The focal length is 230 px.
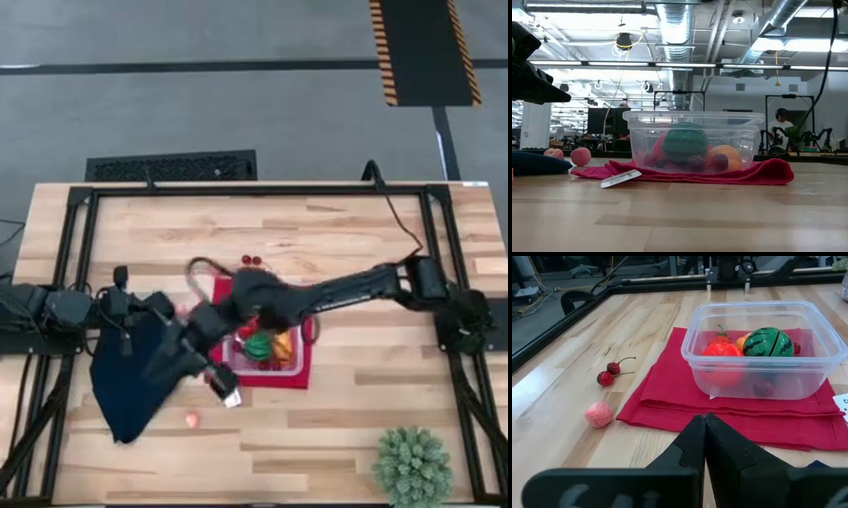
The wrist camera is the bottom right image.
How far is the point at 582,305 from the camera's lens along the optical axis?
2.012ft

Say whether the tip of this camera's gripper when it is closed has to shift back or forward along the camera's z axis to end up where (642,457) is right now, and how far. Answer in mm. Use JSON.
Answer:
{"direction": "forward", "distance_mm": 121}

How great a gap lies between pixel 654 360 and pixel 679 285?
411mm

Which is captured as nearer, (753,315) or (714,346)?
(714,346)

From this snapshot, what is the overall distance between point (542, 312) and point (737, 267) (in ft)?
11.24

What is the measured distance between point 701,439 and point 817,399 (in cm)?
23.5

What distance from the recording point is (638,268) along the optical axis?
14.873ft

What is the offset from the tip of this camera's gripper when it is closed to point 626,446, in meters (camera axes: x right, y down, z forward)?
(-0.069, 0.050, 0.134)

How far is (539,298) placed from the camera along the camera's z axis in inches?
140.61

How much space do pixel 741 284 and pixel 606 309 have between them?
389 mm

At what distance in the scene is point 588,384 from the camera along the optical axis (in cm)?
34.3

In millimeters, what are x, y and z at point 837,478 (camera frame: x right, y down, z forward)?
(24, 15, 34)

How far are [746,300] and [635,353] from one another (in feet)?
1.11

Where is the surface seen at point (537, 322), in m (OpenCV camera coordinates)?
(-1.850, -0.776, 2.936)

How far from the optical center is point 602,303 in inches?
26.26

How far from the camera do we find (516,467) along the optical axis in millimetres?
235

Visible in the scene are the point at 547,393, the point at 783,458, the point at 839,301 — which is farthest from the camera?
the point at 839,301

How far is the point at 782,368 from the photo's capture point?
0.23 metres

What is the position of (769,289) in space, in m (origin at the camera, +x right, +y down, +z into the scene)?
(0.246, -0.254, 0.623)

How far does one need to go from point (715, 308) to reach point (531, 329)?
307.4 centimetres

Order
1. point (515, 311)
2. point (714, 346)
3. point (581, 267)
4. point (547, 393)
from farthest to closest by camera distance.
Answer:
point (581, 267) → point (515, 311) → point (547, 393) → point (714, 346)

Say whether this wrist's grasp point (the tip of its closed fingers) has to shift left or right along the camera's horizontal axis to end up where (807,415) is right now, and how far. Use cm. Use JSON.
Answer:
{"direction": "right", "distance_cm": 12.6}

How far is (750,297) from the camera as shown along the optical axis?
585 mm

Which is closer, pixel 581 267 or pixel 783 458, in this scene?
pixel 783 458

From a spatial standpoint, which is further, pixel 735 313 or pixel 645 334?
pixel 645 334

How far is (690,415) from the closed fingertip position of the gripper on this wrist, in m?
0.16

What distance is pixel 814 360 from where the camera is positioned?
0.21 meters
